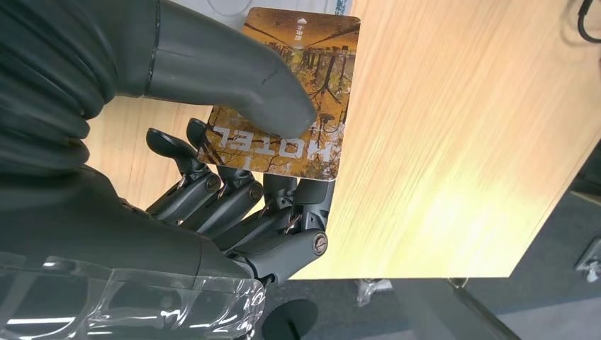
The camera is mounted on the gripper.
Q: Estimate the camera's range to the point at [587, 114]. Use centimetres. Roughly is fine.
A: 40
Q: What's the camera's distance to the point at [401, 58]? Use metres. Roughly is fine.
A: 0.27
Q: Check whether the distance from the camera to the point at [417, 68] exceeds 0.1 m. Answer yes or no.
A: Yes
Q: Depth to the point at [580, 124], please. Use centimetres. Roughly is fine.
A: 41
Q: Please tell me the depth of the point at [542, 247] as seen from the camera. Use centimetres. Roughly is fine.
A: 237
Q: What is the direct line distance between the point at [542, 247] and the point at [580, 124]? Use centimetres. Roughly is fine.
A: 253
